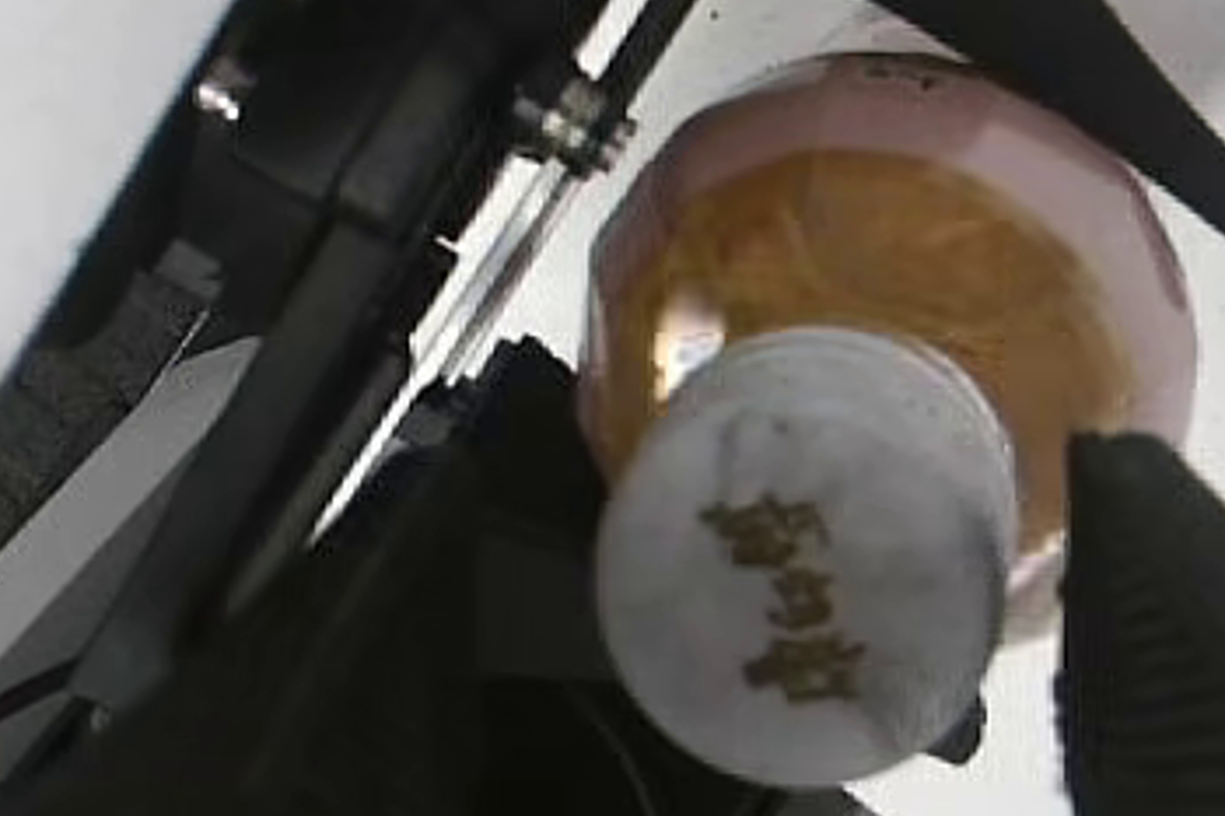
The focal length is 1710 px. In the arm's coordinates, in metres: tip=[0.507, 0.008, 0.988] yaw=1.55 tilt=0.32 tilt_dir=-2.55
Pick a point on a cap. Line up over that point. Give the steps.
Cap: at (799, 551)
Going straight down, the gripper lands at: (771, 571)
Error right in the picture: about 0.002 m
Error up in the picture: about 0.002 m
Picture right, in the arm's axes = (cos(yaw), sin(yaw)) = (cos(1.55), sin(1.55)) = (0.021, 1.000)
Picture up, in the arm's axes = (-sin(yaw), cos(yaw)) = (-1.000, 0.021)
Move = error right * picture right + error up * picture up = 0.002 * (0.021, 1.000) + 0.002 * (-1.000, 0.021) = (-0.002, 0.002) m
Target = tip + move = (0.507, 0.008) + (-0.002, 0.002) = (0.505, 0.010) m
Distance to move = sqrt((-0.002)^2 + 0.002^2) = 0.003 m
Lined up already (within 0.02 m)? 0.003 < 0.02, so yes
